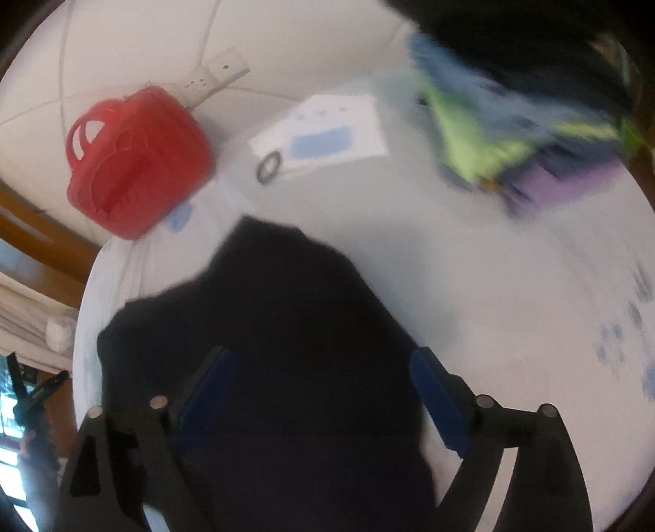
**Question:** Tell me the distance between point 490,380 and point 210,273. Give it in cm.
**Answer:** 34.7 cm

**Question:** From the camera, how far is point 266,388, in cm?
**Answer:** 22.2 cm

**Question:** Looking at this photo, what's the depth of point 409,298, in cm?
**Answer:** 22.2 cm

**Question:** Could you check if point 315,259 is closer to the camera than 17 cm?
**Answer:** no

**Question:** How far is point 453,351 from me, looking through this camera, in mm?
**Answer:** 191 mm

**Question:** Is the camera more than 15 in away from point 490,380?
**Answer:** no

